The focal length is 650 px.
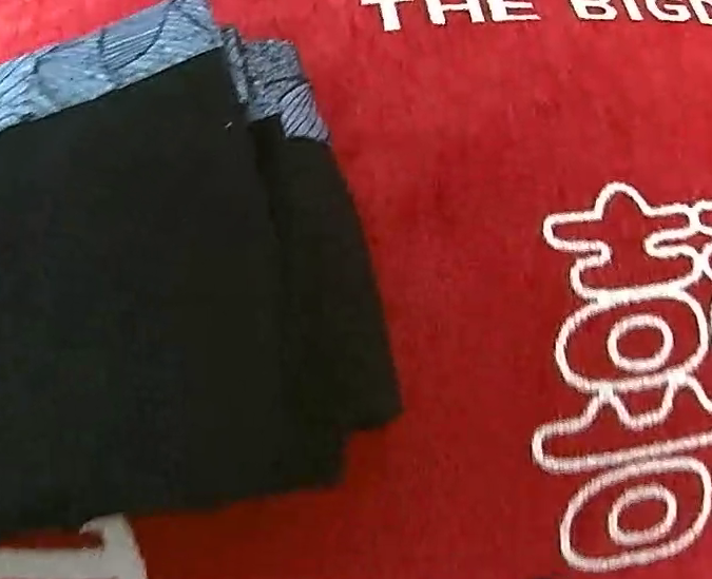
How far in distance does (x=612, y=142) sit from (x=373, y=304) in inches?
6.35

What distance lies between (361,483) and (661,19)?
0.312 meters

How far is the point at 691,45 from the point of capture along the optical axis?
32.7 cm

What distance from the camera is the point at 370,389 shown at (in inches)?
8.75

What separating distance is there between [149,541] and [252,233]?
0.141m

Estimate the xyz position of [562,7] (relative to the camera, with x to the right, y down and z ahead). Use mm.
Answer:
(121, -161, 332)

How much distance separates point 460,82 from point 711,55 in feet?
0.539

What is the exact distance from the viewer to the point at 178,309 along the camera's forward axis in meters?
0.205

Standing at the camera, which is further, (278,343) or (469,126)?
(469,126)

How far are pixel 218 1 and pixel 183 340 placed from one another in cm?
22.5

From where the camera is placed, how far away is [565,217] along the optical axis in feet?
0.943

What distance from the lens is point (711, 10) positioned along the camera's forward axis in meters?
0.339

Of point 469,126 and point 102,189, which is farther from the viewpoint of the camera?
point 469,126

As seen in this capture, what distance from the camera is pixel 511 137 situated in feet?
0.988

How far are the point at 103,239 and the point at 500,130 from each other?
0.189m

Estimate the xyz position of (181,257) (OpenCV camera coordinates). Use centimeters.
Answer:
(-5.7, -1.1, 21.0)

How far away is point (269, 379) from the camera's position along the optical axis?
19.9cm

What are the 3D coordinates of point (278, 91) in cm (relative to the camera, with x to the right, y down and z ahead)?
(-2.8, -8.0, 25.2)

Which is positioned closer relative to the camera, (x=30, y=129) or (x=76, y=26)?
(x=30, y=129)

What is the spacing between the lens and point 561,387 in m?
0.268

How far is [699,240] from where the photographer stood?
0.938 ft
